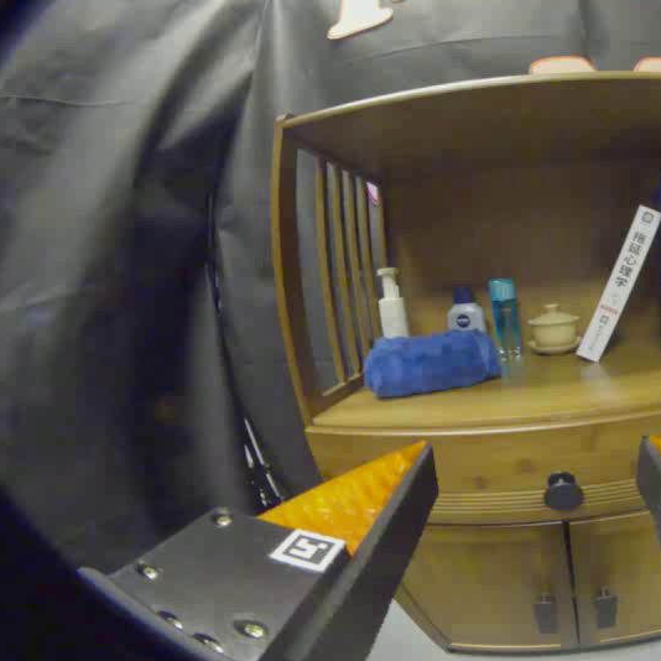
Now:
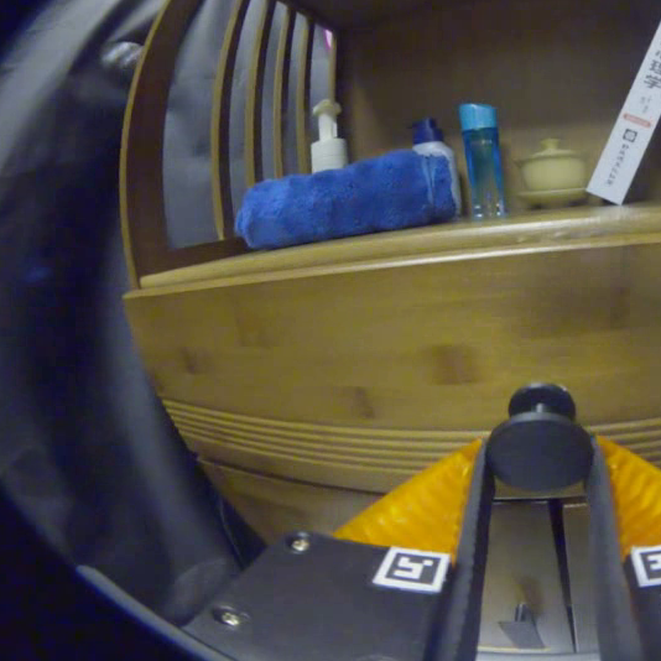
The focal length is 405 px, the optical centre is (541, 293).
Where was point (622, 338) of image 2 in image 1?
[596, 456]
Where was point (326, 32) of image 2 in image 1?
[373, 188]
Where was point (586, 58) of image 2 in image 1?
[575, 228]
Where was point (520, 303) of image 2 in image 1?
[556, 445]
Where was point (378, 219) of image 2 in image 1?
[459, 380]
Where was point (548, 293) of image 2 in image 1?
[567, 441]
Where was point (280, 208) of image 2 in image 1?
[400, 376]
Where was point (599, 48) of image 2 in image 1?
[586, 219]
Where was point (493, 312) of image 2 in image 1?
[545, 448]
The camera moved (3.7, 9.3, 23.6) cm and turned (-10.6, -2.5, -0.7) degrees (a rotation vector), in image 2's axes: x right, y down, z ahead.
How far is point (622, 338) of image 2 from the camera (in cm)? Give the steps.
Same point in image 1: (596, 456)
Lens distortion: too large to triangulate
Depth ≈ 15.4 cm
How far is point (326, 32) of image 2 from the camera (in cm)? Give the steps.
Same point in image 1: (373, 188)
Lens distortion: too large to triangulate
Depth ≈ 40.3 cm
